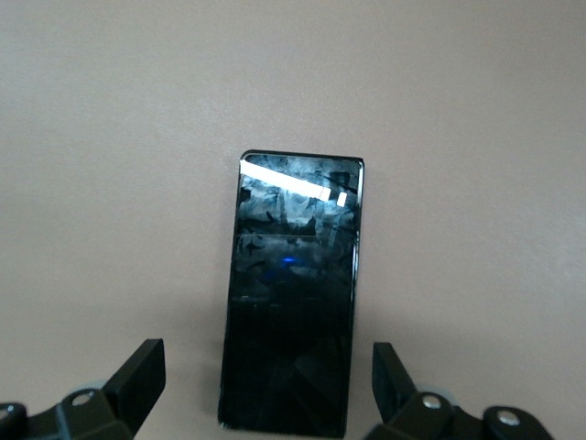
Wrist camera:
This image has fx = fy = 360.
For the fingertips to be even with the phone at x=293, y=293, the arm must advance 30 mm.
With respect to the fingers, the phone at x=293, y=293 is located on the right.
